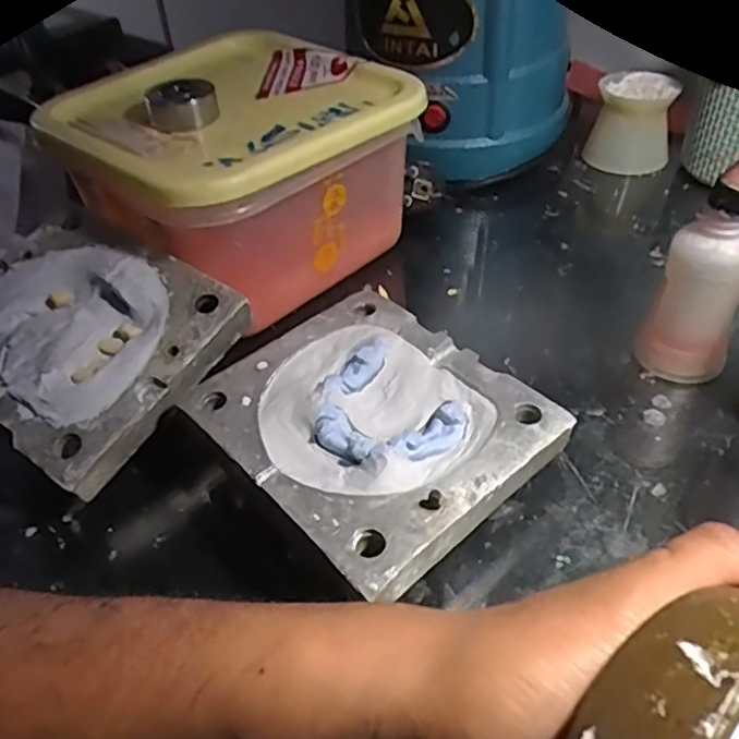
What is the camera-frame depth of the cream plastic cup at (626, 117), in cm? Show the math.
Edges: (642, 70), (620, 175)
Real size parallel to the image plane: about 7.9 cm
Apparent size = sqrt((642 - 620)^2 + (175 - 70)^2) = 107 px
Focal length: about 670 px
Depth = focal length * real size / apparent size = 670 * 7.9 / 107 = 49.5 cm
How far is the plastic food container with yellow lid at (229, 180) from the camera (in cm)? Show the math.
Edges: (34, 111), (424, 111)
Real size parallel to the image plane: about 22.4 cm
Apparent size = 424 - 34 = 390 px
Depth = focal length * real size / apparent size = 670 * 22.4 / 390 = 38.5 cm
